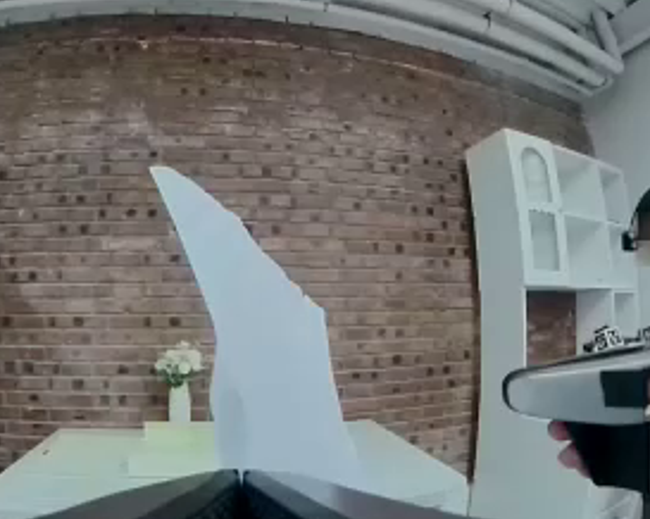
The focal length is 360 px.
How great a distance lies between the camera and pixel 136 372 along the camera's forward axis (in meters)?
1.141

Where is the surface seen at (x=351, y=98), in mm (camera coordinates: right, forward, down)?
(139, 1671, -757)

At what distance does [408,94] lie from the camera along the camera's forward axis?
1.806 meters

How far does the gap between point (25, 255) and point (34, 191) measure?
0.857 feet

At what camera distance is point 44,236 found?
43.14 inches

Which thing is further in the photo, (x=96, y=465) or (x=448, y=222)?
(x=448, y=222)

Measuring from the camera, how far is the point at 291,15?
1.620 meters

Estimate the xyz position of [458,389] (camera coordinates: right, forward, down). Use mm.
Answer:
(641, 1619, 590)

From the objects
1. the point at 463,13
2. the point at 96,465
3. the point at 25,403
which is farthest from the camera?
the point at 463,13

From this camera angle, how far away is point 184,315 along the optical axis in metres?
1.241

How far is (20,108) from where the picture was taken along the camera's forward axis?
1.128 meters

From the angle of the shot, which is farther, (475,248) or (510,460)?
(475,248)

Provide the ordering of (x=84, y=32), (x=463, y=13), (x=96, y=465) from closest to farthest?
(x=96, y=465)
(x=84, y=32)
(x=463, y=13)

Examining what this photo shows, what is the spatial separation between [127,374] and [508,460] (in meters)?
1.638

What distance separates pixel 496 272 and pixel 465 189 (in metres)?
0.474

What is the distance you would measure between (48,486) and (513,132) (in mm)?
2108

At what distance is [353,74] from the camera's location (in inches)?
67.20

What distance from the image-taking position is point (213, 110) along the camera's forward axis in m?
1.419

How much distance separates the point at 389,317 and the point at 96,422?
1.251 meters

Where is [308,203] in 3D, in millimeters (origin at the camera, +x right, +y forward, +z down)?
(-65, 1493, -233)

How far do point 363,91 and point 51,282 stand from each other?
5.276 feet

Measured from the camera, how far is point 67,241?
44.39 inches

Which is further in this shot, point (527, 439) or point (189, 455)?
point (527, 439)
